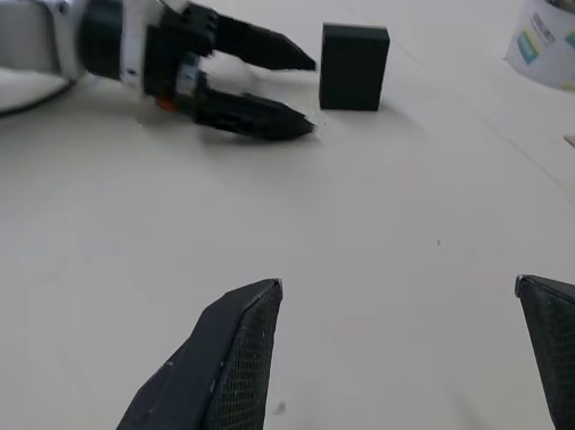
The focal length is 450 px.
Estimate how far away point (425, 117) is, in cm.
34.4
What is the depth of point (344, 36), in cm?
29.2
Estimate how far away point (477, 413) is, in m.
0.173
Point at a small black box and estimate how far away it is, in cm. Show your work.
Pixel: (354, 49)
Edge pixels: (321, 66), (383, 70)
Size in the image = √((383 − 321)² + (70 − 66)²) = 62 px
Physical size ≈ 4.4 cm
Depth = focal length × physical size ÷ size in the image = 450 × 4.4 ÷ 62 = 31.9 cm
